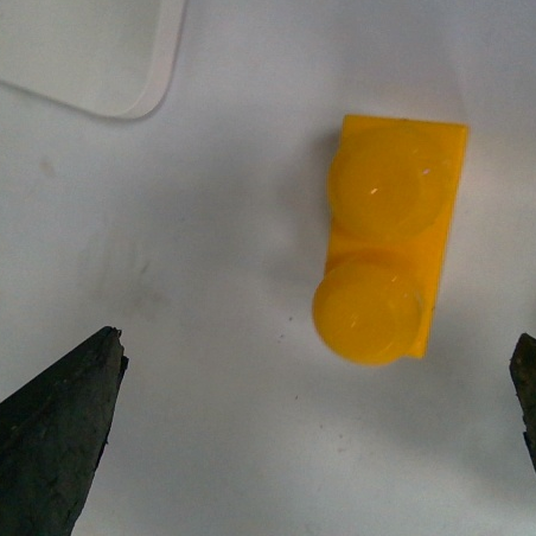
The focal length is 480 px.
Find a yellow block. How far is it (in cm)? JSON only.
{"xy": [397, 167], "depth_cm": 11.3}
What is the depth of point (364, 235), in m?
0.12
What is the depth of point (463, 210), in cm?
16.0
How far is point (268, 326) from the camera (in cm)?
20.4
